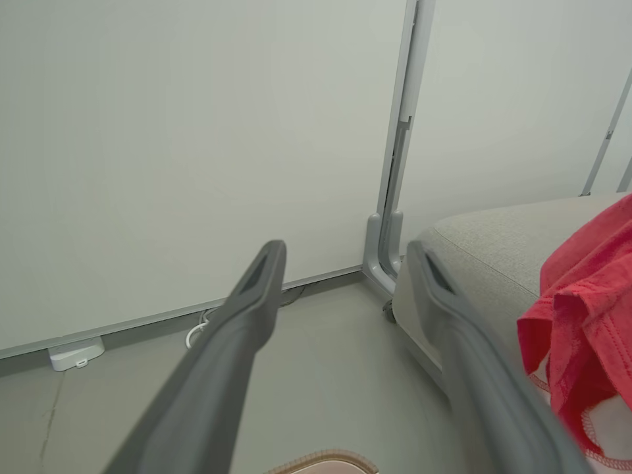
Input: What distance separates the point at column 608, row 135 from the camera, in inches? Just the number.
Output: 46.0
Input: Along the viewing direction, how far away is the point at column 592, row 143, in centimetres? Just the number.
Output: 114.6
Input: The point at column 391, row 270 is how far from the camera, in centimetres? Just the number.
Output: 93.8
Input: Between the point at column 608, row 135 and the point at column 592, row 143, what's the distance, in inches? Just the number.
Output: 4.5
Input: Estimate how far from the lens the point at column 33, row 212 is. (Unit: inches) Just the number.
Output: 22.4
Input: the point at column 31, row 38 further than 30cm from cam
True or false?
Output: True.
